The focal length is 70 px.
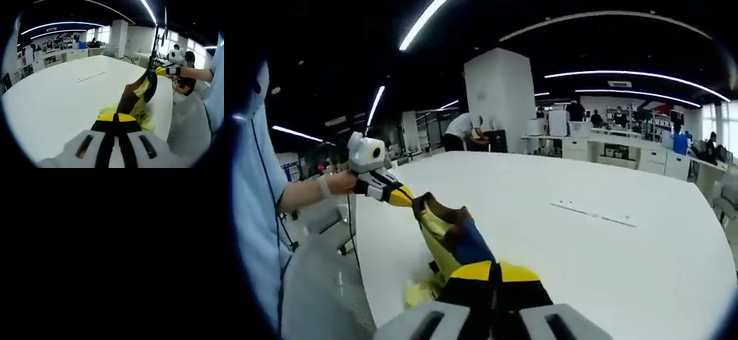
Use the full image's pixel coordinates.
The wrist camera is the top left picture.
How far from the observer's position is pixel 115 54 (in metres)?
2.998

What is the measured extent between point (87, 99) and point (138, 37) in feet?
16.481

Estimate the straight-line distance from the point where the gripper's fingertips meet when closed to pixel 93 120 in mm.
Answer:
170

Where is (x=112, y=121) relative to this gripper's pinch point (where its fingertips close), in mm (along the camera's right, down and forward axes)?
(-1, 1, -35)

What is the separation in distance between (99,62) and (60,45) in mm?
5767

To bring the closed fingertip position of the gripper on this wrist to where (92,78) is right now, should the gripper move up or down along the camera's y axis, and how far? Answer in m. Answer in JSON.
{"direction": "up", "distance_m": 0.086}

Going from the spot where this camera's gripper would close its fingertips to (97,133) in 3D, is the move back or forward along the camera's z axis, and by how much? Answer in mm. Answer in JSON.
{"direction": "back", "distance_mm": 62}

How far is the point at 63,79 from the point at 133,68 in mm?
706

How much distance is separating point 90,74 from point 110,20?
496.0 centimetres

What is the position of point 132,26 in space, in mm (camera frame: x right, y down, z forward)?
(1151, -3864, 3850)

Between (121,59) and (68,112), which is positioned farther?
(121,59)

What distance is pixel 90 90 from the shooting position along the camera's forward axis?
0.397 m

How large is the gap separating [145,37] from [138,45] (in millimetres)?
729

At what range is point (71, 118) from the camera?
22.8cm

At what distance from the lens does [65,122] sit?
20.5cm

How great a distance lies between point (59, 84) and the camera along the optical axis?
1.306ft

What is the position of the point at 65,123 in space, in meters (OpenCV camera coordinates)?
(-0.190, 0.155, 0.202)

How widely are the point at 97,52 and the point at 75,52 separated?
98.3 centimetres

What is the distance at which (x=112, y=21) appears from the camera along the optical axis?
140.09 inches

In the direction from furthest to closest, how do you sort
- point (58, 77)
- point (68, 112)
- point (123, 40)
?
point (123, 40) > point (58, 77) > point (68, 112)

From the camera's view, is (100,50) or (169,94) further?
(100,50)

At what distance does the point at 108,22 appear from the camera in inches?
151.47

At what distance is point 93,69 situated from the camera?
25.20 inches

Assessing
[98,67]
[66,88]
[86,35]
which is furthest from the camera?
[86,35]

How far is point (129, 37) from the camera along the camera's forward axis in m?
4.301

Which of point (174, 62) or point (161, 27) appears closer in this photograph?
point (174, 62)

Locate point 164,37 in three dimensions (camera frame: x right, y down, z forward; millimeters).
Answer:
(1112, -1022, 1160)
